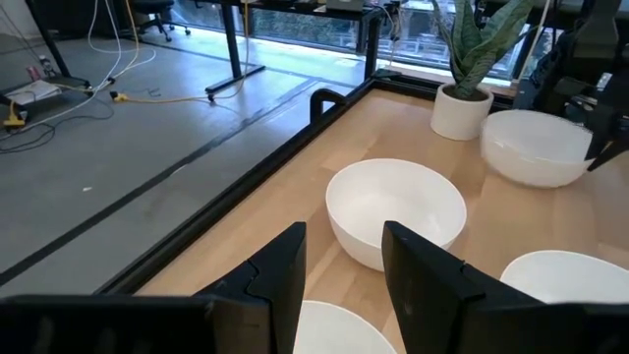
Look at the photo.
The z-distance from the camera to the surface at x=204, y=55 is 369 centimeters.
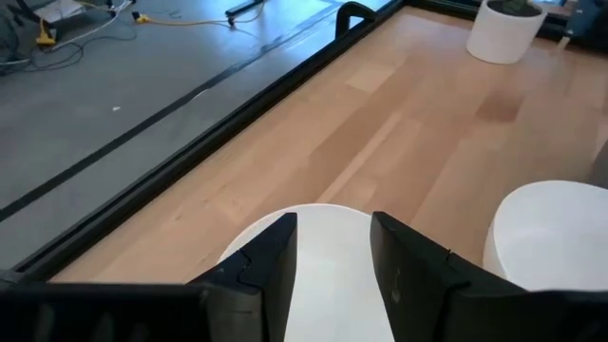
The z-distance from the camera to the surface at x=178, y=69 is 218 centimeters.
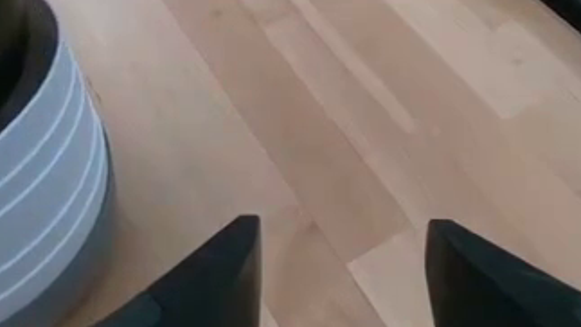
The z-distance from the camera to the surface at x=157, y=221 is 34 centimeters.
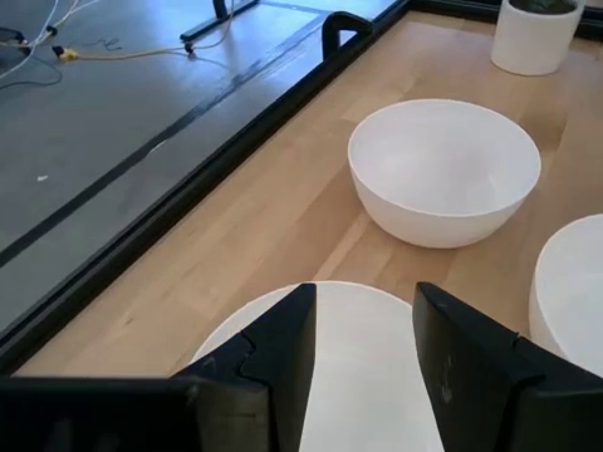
The z-distance from the camera to the surface at x=241, y=211 is 40 centimeters.
